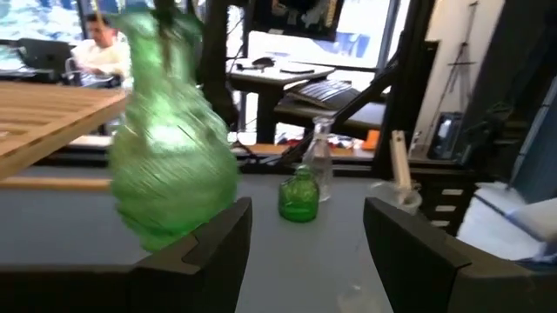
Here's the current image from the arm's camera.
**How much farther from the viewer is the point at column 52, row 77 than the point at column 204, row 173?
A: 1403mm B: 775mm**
A

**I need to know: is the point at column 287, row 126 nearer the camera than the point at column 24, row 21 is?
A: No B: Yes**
B

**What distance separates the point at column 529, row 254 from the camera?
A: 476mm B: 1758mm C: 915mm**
B

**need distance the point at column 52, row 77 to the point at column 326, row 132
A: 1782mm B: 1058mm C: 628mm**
A

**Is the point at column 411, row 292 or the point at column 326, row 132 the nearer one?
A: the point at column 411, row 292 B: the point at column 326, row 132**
A

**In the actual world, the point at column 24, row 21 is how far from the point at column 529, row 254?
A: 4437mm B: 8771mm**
A

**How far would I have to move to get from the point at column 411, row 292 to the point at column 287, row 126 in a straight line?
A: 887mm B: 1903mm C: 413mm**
A

